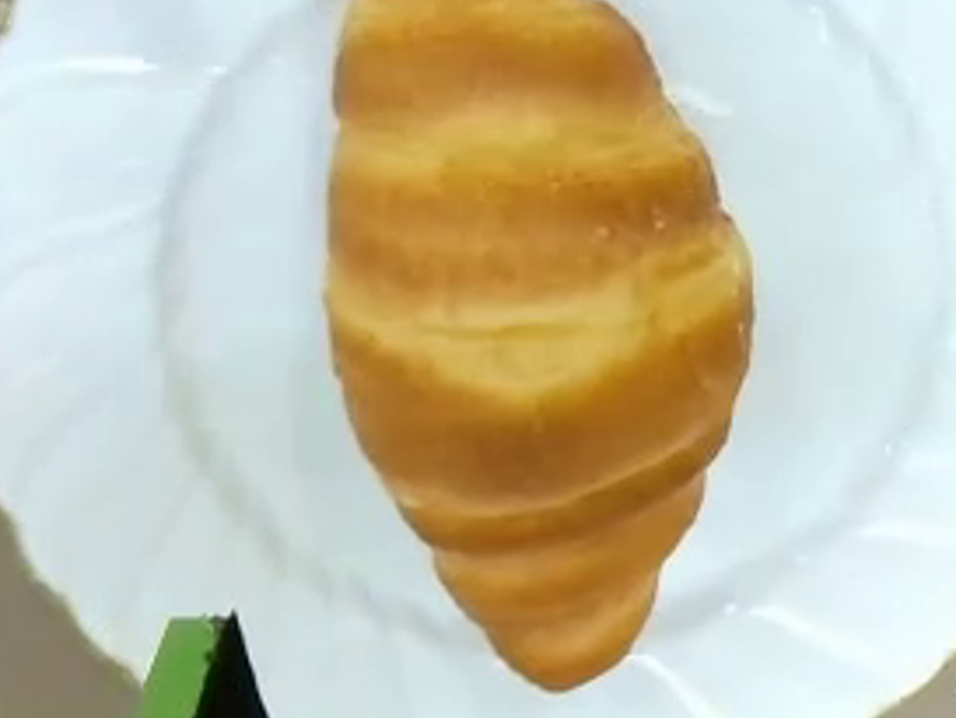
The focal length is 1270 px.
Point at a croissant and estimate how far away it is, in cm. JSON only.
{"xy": [544, 302], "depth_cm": 18.5}
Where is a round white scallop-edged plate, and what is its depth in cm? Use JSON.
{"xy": [870, 22], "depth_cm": 20.9}
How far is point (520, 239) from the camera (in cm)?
18.4
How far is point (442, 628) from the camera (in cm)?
24.6
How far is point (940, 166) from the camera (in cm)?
21.9
